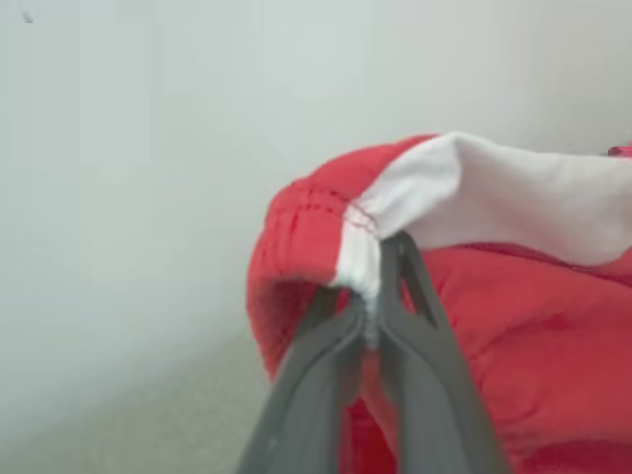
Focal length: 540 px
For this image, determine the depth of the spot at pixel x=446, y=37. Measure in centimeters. The depth is 62.1 cm.
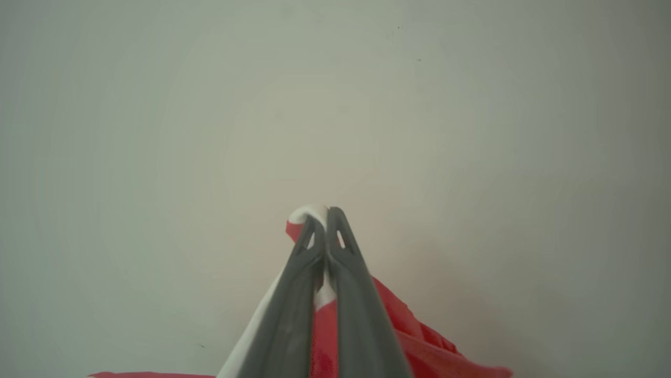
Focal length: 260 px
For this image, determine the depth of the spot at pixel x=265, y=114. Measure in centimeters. The depth is 29.7 cm.
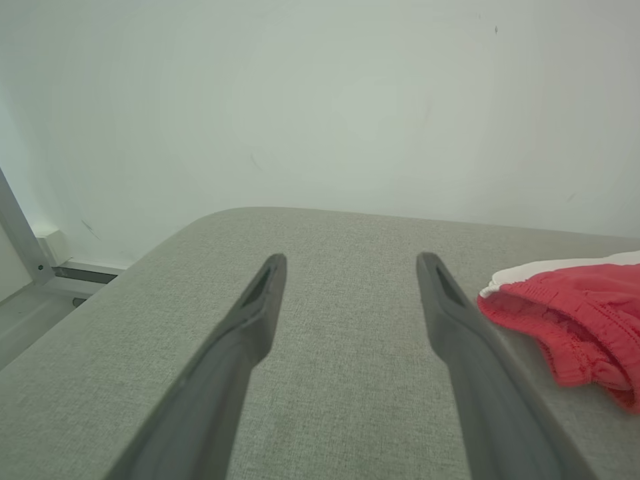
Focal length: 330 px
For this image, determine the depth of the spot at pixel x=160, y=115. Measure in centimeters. The depth is 65.9 cm.
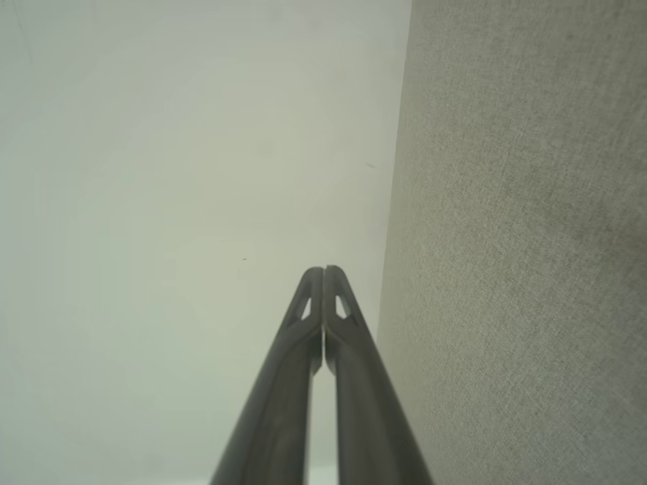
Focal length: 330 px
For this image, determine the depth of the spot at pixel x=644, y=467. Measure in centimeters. The depth is 10.1 cm.
